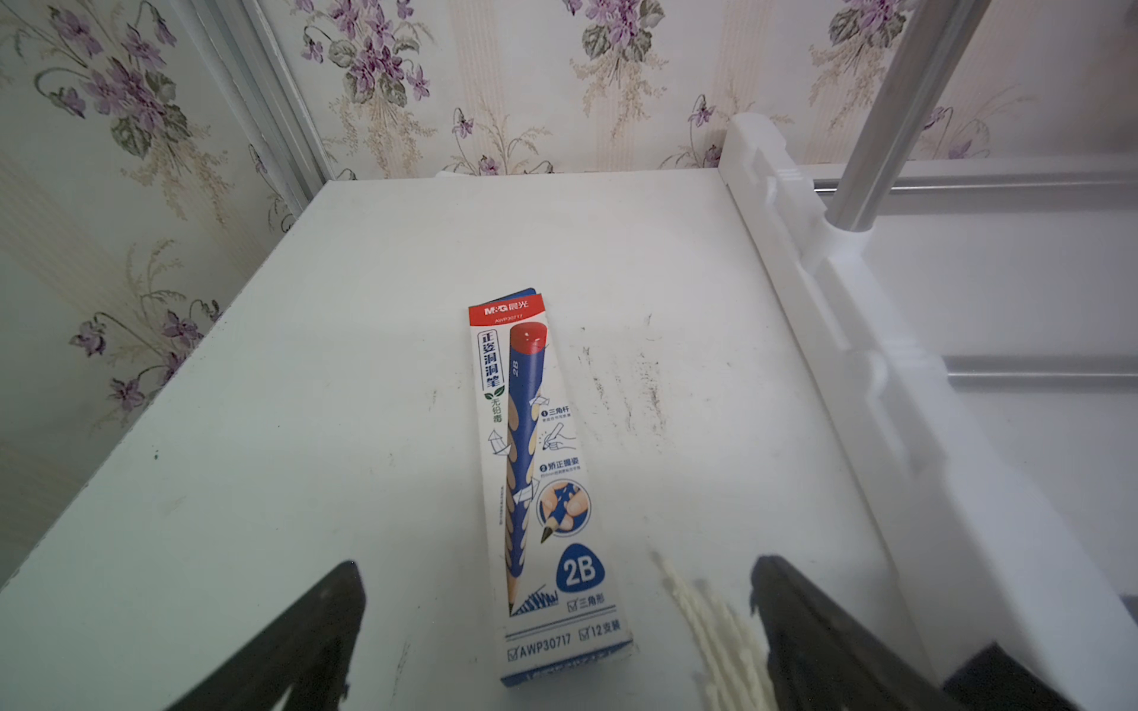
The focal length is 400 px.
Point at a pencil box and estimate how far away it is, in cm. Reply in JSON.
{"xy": [559, 611], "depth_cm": 14.5}
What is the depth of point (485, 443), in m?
0.189
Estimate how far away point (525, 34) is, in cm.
34.5
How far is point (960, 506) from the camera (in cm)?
13.1
